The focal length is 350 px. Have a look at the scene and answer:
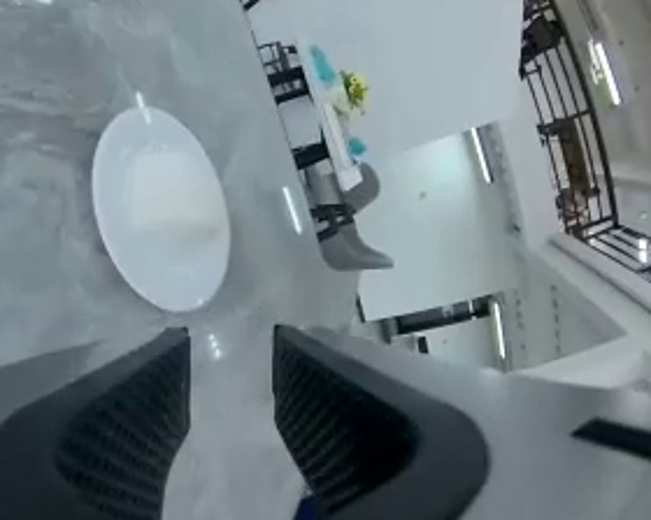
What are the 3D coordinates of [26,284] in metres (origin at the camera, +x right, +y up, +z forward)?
(-0.128, -0.019, 0.123)

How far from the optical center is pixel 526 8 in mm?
3618

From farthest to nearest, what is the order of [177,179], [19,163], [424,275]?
[424,275] > [177,179] > [19,163]

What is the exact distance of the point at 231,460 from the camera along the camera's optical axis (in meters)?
0.26

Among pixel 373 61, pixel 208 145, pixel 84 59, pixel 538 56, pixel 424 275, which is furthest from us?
pixel 424 275

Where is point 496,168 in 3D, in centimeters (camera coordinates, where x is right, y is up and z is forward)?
(239.8, 114.3, 476.1)

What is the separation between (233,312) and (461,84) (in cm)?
316.0

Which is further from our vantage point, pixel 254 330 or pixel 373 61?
pixel 373 61

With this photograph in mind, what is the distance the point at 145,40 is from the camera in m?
0.23

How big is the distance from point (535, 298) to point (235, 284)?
5361mm

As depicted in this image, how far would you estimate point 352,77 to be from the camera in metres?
1.47

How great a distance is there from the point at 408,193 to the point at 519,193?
151.8 cm

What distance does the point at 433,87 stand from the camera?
9.190 feet

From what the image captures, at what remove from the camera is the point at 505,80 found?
9.031 feet

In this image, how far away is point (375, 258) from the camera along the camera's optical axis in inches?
70.10

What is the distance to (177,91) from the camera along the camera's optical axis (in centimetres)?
27.5

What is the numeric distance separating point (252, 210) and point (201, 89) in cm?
14.9

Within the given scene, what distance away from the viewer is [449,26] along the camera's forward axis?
2569mm

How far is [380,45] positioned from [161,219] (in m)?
3.06

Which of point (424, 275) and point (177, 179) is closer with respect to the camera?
point (177, 179)

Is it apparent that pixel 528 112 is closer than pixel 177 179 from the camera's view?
No

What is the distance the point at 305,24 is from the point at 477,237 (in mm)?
4029

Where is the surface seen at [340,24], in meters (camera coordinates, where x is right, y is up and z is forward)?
(0.226, 1.960, 2.579)
